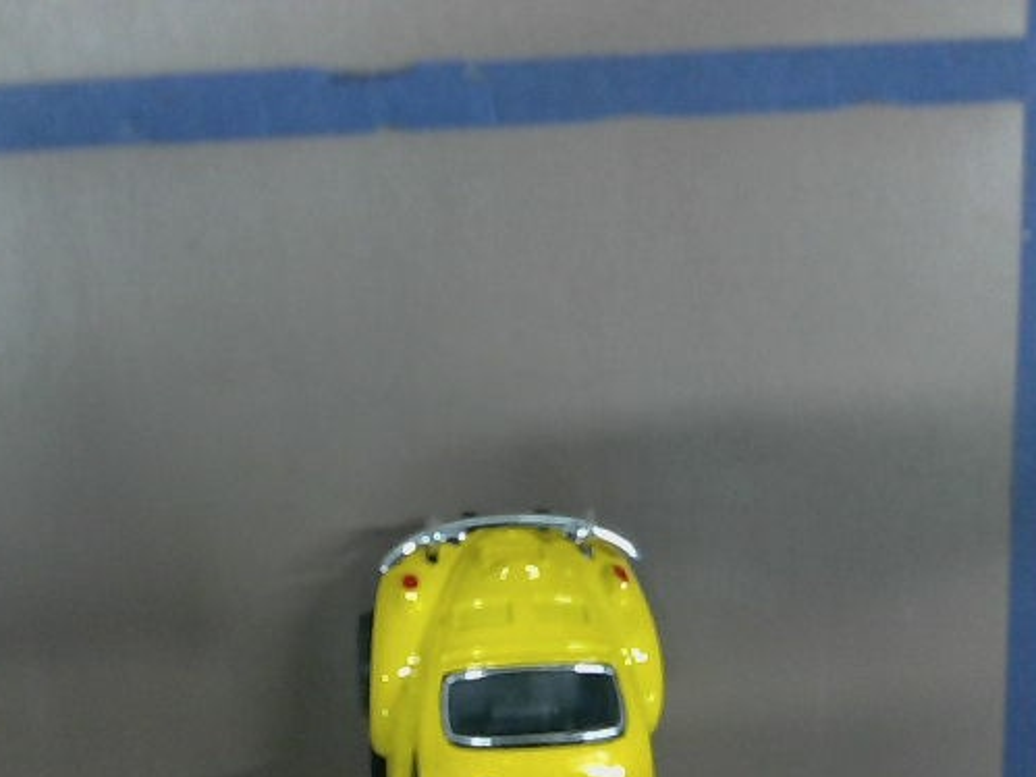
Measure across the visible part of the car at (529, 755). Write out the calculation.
Actual span ~ 4.2 cm
Opposite edges: (376, 755), (650, 755)
Span in the image = 650 - 376 = 274 px
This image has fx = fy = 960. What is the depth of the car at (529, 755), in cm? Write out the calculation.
Depth = focal length * actual span / span in the image = 960 * 4.2 / 274 = 14.7 cm
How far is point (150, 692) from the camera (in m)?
0.17
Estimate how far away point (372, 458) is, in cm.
16.7
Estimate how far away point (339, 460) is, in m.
0.17
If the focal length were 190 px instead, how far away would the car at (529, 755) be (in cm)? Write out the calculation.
Depth = focal length * actual span / span in the image = 190 * 4.2 / 274 = 2.9 cm
